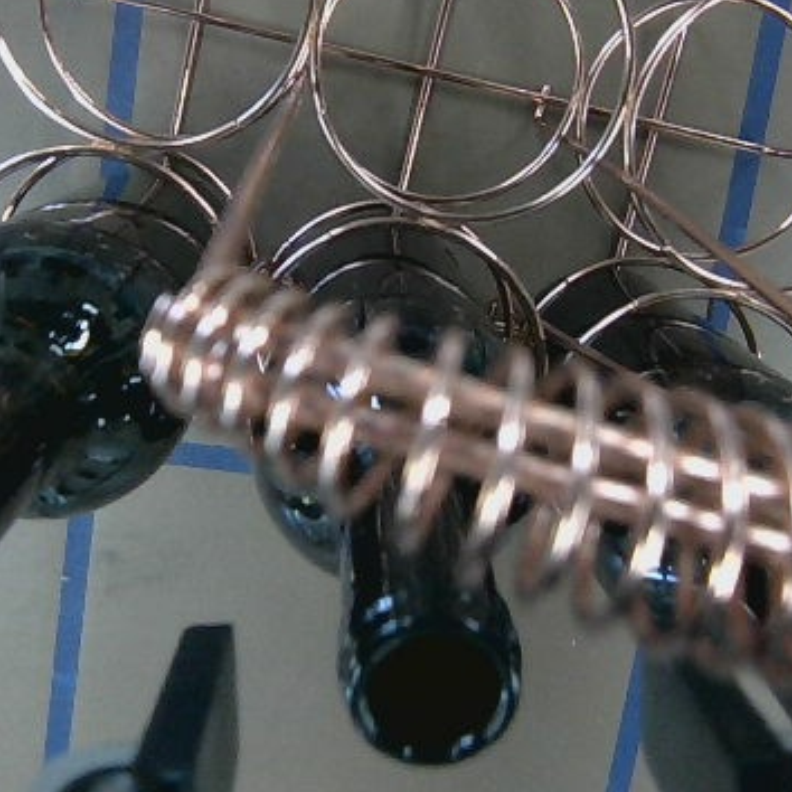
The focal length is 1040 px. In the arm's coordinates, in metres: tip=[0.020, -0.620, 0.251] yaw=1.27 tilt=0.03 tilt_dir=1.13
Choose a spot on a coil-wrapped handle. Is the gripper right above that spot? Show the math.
Coil-wrapped handle: pixel (645, 495)
Going straight down, the gripper lands at: (434, 667)
Error right in the image ≈ 0.011 m
Error up in the image ≈ 0.048 m
Image right, in the arm's axes = (cos(yaw), sin(yaw)) = (cos(1.27), sin(1.27)) = (0.296, 0.955)
Image up, in the arm's axes = (-sin(yaw), cos(yaw)) = (-0.955, 0.296)
Move = error right × image right + error up × image up = 0.011 × (0.296, 0.955) + 0.048 × (-0.955, 0.296) = (-0.043, 0.025) m
Target = tip + move = (0.020, -0.620) + (-0.043, 0.025) = (-0.023, -0.595) m
Length of the move = √((-0.043)² + 0.025²) = 0.050 m
Lined up (within 0.02 m)? 0.050 ≥ 0.02, so no
